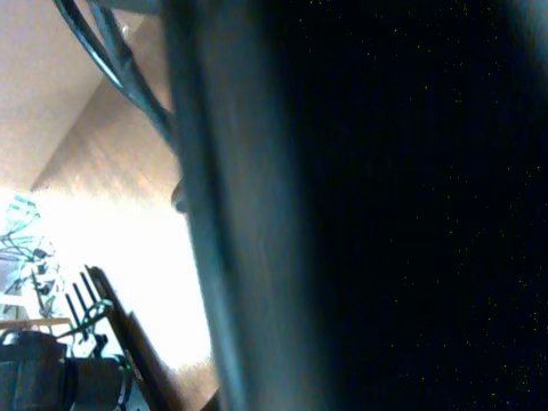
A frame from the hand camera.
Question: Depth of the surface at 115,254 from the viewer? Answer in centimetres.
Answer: 54.2 centimetres

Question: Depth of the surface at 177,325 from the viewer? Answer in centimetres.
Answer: 42.8 centimetres

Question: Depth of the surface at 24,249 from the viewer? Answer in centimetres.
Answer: 236.9 centimetres

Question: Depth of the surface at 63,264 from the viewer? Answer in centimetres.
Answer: 61.5 centimetres

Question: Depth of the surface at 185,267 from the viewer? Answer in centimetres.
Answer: 45.2 centimetres

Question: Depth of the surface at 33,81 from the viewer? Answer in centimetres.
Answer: 69.8 centimetres

